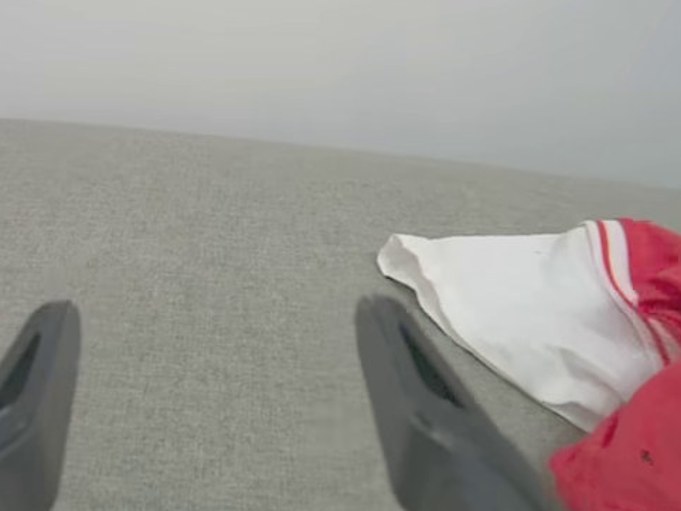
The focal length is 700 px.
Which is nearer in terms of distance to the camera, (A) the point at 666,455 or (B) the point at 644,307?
(A) the point at 666,455

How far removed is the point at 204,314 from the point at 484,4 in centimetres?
41.6

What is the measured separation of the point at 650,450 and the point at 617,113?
0.493 meters

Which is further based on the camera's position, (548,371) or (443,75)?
(443,75)

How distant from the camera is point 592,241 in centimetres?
37.5

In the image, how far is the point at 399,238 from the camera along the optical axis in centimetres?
35.7

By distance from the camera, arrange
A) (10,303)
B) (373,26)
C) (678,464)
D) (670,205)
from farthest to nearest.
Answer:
(373,26) > (670,205) > (10,303) > (678,464)

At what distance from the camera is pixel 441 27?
60.0 cm

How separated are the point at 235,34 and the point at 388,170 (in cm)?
21.8

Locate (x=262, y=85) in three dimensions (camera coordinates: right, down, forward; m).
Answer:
(-0.069, -0.150, 0.606)

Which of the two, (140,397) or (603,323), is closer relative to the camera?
(140,397)

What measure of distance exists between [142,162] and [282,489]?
0.246m

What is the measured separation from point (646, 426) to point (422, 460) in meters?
0.191

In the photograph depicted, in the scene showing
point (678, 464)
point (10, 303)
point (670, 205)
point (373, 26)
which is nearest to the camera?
point (678, 464)

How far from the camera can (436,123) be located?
65.0 centimetres

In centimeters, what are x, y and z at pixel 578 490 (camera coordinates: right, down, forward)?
(7.6, 7.6, 24.4)

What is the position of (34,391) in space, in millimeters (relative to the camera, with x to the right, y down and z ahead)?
(-37, 17, 80)

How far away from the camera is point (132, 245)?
339 millimetres

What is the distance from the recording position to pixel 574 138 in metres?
0.677

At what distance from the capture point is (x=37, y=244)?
329 mm

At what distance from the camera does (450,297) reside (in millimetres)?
332

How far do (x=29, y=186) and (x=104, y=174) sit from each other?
44 millimetres

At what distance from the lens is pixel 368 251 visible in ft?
1.197
